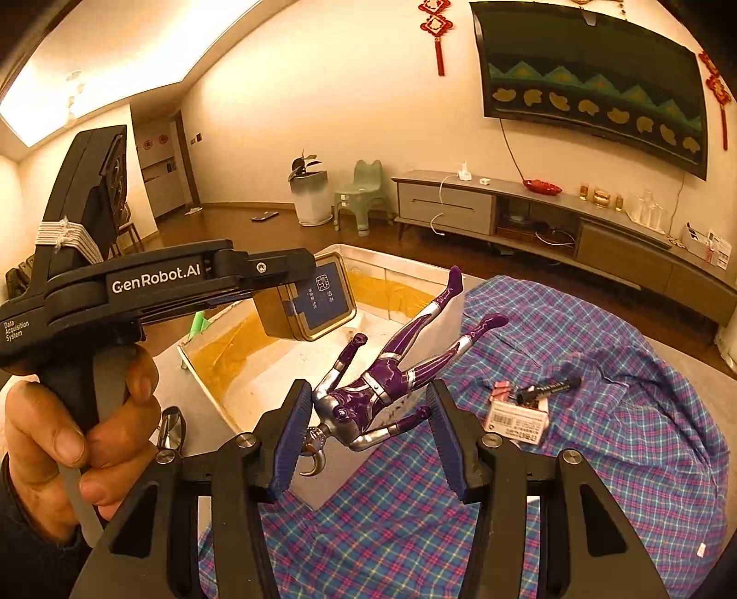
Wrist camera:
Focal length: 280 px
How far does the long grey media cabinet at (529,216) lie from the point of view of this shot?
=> 145.7 centimetres or so.
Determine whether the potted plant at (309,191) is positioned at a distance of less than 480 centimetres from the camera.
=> Yes
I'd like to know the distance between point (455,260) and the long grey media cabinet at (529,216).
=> Approximately 56.2 centimetres.
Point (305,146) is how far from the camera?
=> Roughly 227.2 centimetres from the viewpoint.
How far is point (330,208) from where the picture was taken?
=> I'd say 235.1 centimetres.
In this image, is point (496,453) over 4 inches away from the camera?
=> No
